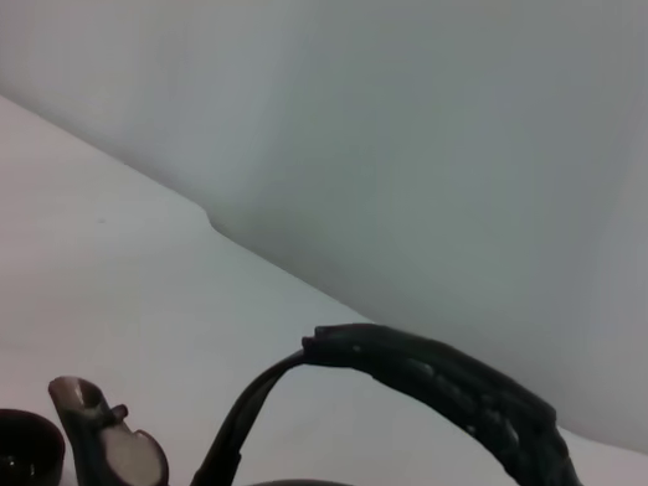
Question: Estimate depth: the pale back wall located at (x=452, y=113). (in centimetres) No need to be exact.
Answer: 50

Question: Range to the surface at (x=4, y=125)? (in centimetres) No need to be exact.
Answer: 75

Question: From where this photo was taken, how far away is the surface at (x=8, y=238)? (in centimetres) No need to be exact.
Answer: 54

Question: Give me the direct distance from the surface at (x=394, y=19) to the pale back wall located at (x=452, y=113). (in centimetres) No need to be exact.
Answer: 8

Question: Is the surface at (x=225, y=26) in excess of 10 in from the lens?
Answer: Yes

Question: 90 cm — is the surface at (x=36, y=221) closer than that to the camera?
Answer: Yes

